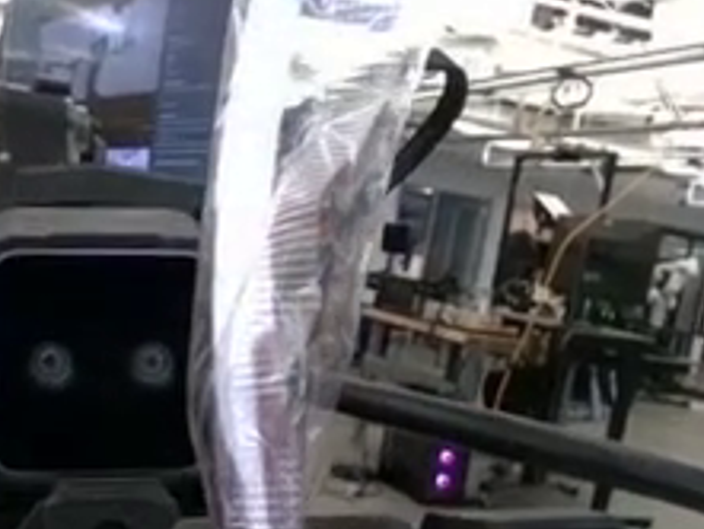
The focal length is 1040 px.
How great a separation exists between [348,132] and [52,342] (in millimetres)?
95

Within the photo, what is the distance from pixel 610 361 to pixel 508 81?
1420 millimetres

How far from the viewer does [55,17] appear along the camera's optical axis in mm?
1293

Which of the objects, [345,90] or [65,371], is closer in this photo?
[345,90]

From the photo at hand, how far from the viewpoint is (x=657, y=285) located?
520.5 cm

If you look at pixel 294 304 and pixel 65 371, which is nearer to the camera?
pixel 294 304

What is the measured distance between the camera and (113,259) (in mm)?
182

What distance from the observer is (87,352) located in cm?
18.3

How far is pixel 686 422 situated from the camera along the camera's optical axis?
18.542ft

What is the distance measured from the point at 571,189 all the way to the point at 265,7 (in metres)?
5.379

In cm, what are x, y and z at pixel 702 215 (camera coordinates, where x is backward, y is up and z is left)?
(-554.6, 21.8, -167.4)

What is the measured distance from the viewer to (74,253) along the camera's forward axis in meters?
0.179

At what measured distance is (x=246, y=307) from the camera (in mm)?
99

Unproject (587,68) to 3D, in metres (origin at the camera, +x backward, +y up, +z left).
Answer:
(-5.316, 0.902, -1.069)

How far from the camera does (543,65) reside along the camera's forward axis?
531.9cm

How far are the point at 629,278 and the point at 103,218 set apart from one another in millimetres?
5062

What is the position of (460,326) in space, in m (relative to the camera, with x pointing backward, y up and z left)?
(-5.090, -0.305, -0.489)

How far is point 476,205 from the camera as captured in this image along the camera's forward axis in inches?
208.44

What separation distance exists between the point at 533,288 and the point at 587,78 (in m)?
1.038

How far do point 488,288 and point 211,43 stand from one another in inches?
171.52
